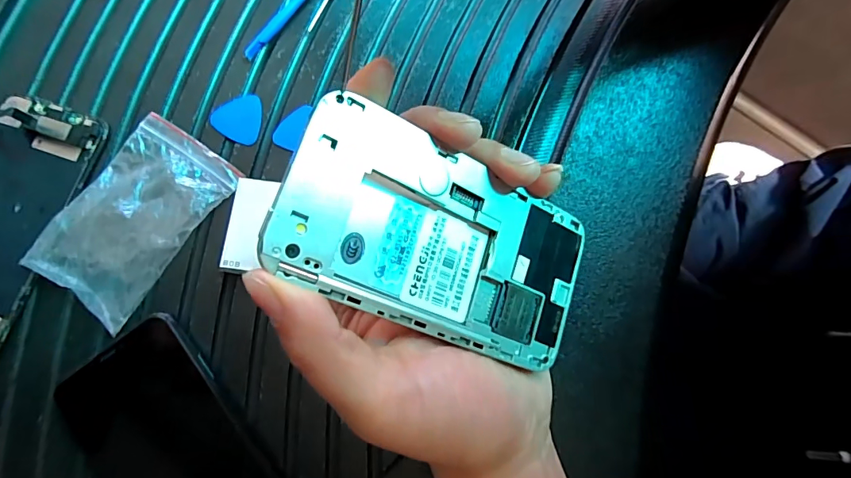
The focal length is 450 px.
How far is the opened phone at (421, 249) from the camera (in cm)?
15.2
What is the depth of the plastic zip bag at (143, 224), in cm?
24.9
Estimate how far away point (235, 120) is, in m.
0.27
